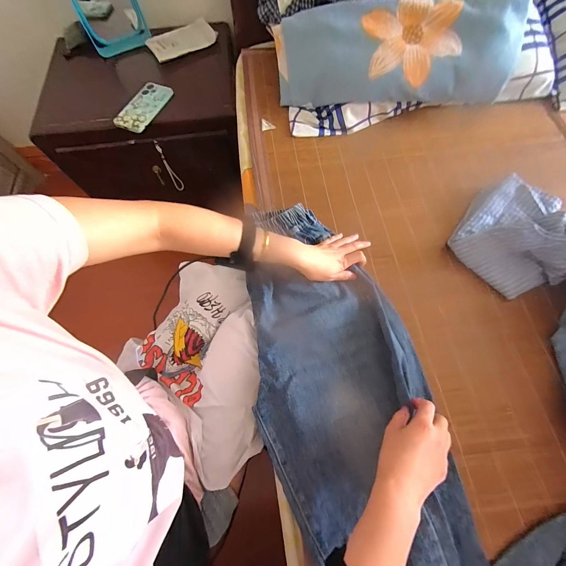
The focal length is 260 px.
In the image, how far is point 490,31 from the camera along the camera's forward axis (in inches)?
19.15

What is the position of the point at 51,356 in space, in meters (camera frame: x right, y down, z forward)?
(-0.220, 0.070, 0.247)

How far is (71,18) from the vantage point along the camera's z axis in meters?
0.684

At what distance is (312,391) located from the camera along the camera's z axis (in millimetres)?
410

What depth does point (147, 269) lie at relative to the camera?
19.57 inches

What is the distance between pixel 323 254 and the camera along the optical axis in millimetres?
450

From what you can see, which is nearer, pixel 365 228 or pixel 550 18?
pixel 365 228

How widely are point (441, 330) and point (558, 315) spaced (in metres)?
0.189

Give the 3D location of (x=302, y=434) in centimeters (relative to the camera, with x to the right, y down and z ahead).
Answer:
(2.9, 22.8, 39.0)

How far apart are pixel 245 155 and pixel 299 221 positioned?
0.241m

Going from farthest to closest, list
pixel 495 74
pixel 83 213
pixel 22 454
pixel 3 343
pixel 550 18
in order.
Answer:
pixel 550 18, pixel 495 74, pixel 83 213, pixel 3 343, pixel 22 454

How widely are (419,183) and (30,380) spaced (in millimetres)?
686

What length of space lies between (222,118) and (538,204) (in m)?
0.715

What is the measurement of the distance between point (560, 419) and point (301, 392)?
39.4cm

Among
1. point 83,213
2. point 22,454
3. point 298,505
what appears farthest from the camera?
point 298,505

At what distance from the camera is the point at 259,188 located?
0.584 metres

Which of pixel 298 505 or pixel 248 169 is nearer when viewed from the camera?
pixel 298 505

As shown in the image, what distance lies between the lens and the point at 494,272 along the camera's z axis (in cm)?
47.8

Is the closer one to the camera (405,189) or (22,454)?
(22,454)

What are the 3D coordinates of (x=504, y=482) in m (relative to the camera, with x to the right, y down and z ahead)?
(0.316, 0.285, 0.371)

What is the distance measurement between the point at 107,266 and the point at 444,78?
75.9 centimetres

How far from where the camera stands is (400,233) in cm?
53.6

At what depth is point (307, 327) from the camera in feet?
1.426
